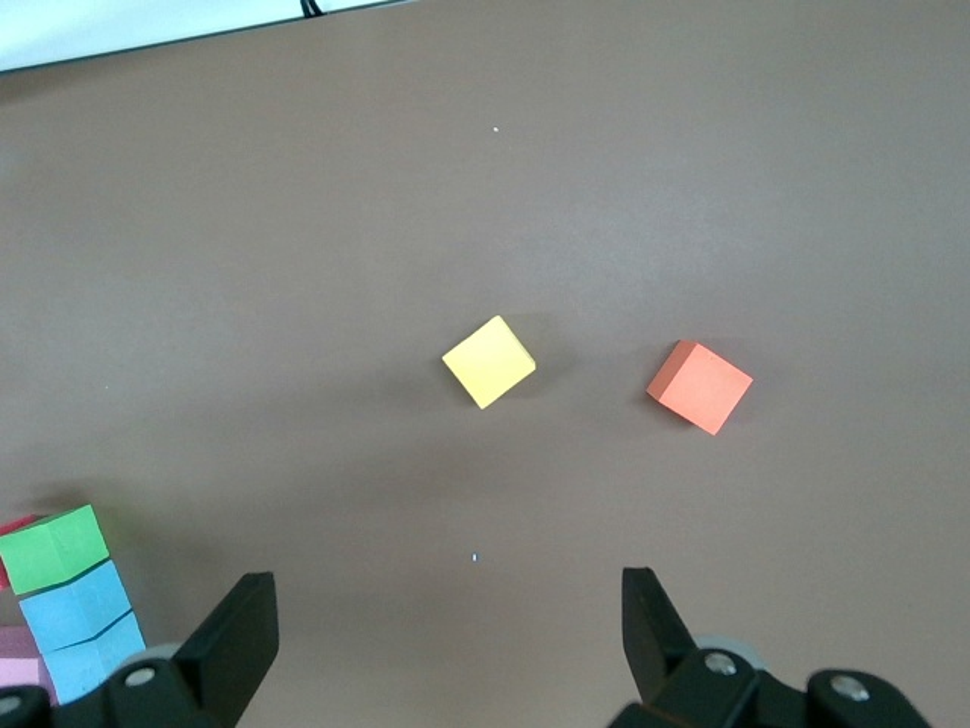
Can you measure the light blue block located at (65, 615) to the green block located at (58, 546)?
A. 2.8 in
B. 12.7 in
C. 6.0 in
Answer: A
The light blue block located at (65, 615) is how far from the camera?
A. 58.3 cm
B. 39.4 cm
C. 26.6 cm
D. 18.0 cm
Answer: A
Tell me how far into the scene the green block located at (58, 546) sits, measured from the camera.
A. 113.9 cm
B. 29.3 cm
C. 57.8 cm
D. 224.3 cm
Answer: C
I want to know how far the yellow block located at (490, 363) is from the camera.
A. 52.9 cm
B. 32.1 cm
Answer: A
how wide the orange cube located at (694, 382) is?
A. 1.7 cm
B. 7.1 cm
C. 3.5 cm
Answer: B
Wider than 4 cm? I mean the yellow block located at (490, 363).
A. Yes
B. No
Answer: A
